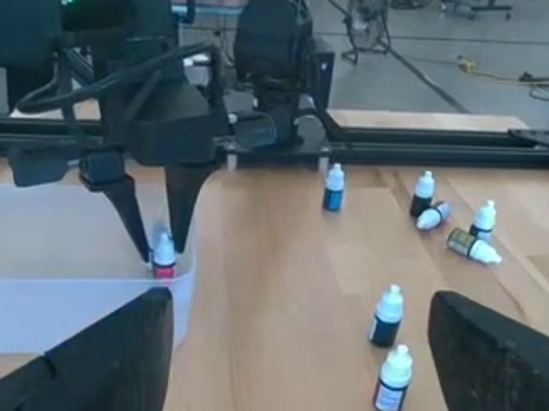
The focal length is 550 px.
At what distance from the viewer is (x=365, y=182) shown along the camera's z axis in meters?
0.623

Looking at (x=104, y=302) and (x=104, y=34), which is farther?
(x=104, y=302)

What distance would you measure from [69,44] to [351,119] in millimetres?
536

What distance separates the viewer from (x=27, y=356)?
354 mm

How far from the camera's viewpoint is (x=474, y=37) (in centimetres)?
445.5

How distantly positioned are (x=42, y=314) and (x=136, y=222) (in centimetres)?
8.9

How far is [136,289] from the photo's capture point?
332mm

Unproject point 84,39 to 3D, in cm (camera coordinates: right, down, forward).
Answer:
(-10.5, -9.2, 29.9)

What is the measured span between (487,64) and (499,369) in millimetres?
4388

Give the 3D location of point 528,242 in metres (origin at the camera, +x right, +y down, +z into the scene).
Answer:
(0.246, 0.036, 0.532)

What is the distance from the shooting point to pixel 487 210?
1.632ft

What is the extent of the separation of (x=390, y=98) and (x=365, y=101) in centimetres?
17.9

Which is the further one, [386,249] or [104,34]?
[386,249]

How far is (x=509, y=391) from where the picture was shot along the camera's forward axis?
77 mm

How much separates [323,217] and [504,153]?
0.287 m

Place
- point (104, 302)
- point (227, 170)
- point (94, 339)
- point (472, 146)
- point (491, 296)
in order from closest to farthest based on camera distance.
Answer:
1. point (94, 339)
2. point (104, 302)
3. point (491, 296)
4. point (227, 170)
5. point (472, 146)

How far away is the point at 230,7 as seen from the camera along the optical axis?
1.708 meters

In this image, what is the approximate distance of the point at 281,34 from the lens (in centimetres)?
56.3

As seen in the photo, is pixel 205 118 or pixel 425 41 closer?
pixel 205 118

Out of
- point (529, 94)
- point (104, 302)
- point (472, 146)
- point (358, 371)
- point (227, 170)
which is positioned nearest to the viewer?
point (104, 302)

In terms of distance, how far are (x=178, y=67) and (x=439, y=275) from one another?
284 millimetres

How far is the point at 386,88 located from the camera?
141.29 inches

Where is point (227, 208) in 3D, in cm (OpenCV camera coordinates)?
(-4.8, 0.4, 54.8)
